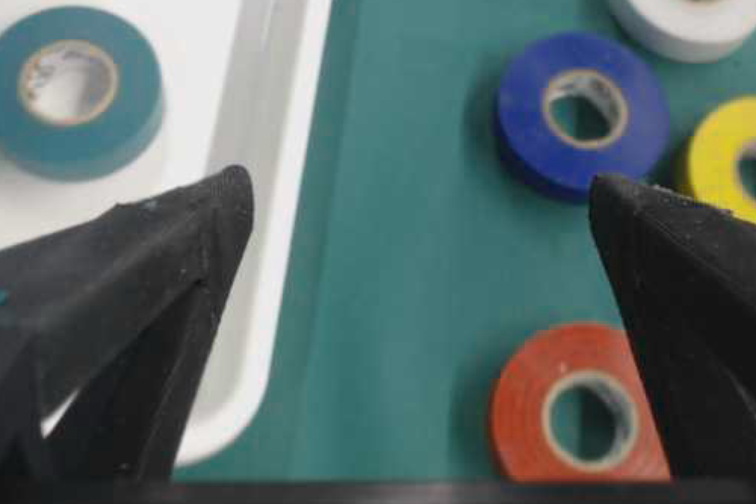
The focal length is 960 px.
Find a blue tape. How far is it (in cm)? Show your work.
Position in the image: (89, 149)
Endpoints: (70, 8), (70, 179)
Apparent size = 179 - 8 = 171 px
Actual size ~ 7.0 cm
Distance from the camera = focal length * actual size / apparent size = 960 * 7.0 / 171 = 39.3 cm
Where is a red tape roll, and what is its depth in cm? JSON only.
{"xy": [573, 356], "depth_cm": 36.6}
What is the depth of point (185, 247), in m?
0.128
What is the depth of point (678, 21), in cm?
43.0
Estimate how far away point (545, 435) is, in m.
0.354
